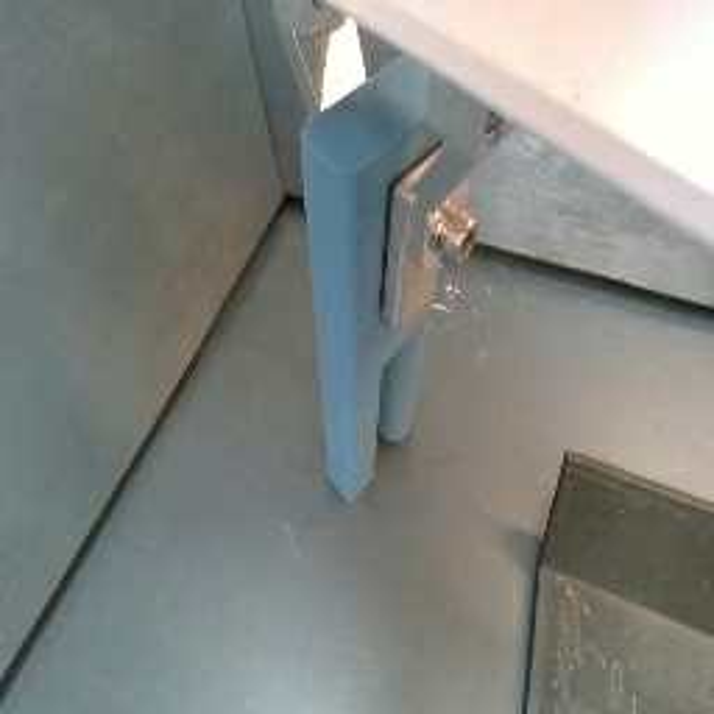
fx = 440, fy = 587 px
Along the viewing direction, how far away is pixel <285, 324>? Measure in centimetres. Tell me briefly.
Answer: That's 28.4cm.
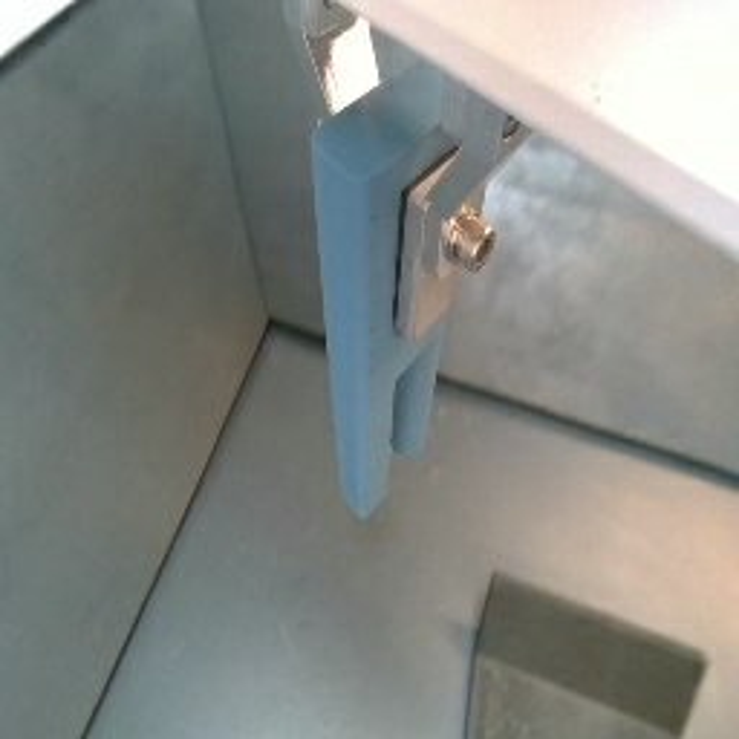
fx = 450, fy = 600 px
Along the viewing direction, how far away is pixel <293, 662>? Measure in centimetres. Tell me briefly.
Answer: That's 27.9cm.
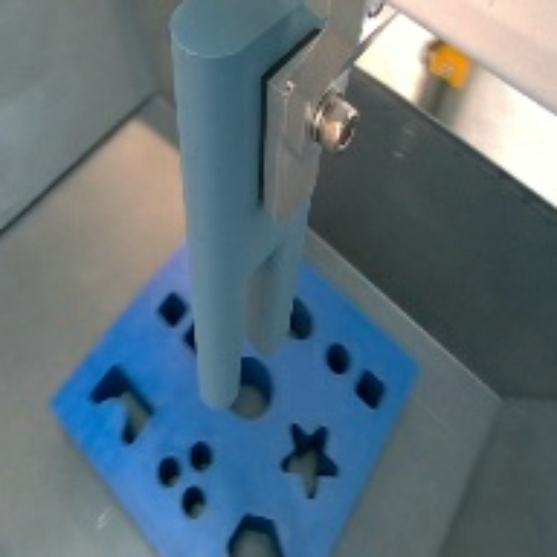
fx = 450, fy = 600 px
Along the viewing direction, how far away is pixel <277, 430>? Measure in centimetres. Tell me briefly.
Answer: That's 38.1cm.
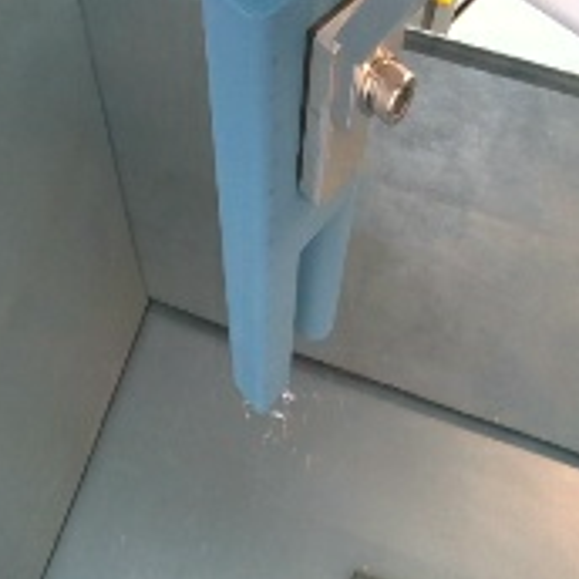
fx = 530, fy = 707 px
Along the viewing direction, how far away is pixel <533, 462>? Measure in centimetres. Tell me briefly.
Answer: That's 43.3cm.
